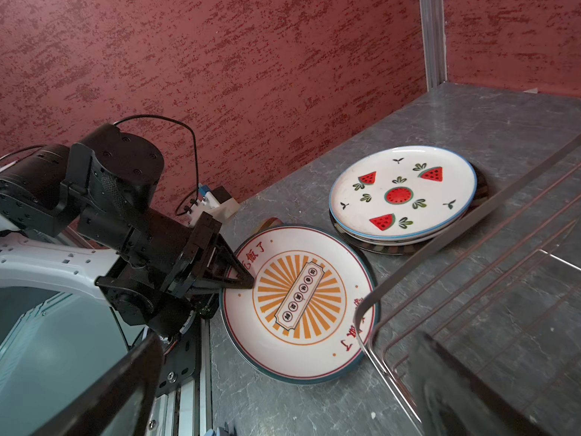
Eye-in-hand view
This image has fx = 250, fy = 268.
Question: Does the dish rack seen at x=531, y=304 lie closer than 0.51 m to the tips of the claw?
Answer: Yes

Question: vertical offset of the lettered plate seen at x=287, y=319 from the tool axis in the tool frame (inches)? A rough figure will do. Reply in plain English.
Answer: The up/down move of the end effector in its own frame that lines it up with the lettered plate seen at x=287, y=319 is 7 in down.

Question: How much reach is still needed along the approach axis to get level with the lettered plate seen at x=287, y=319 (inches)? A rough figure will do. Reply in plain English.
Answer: Depth-wise, along the approach, the lettered plate seen at x=287, y=319 lies in front of the fingers by 6 in.

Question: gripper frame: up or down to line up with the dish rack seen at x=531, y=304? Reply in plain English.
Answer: In the tool frame, the vertical direction toward the dish rack seen at x=531, y=304 is down.

